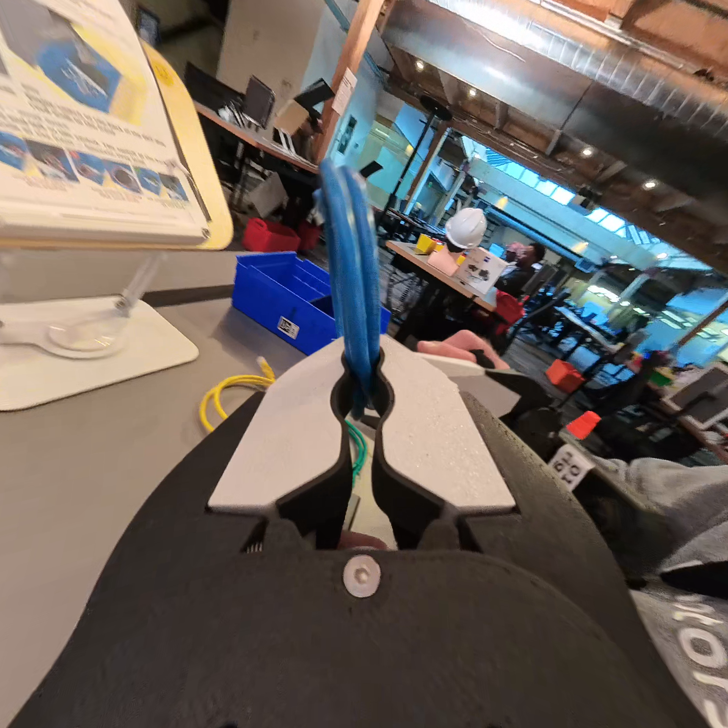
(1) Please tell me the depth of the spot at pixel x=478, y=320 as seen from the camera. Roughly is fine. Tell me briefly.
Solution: The camera sees the spot at pixel x=478, y=320 at a depth of 2.5 metres.
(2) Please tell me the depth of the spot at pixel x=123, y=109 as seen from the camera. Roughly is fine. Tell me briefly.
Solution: The camera sees the spot at pixel x=123, y=109 at a depth of 0.3 metres.
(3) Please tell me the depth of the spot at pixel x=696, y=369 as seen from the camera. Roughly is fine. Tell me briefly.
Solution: The camera sees the spot at pixel x=696, y=369 at a depth of 3.3 metres.
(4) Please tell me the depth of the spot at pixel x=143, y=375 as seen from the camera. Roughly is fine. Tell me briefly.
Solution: The camera sees the spot at pixel x=143, y=375 at a depth of 0.4 metres.
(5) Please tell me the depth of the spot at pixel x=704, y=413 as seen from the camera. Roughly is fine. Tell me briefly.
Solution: The camera sees the spot at pixel x=704, y=413 at a depth of 1.6 metres.
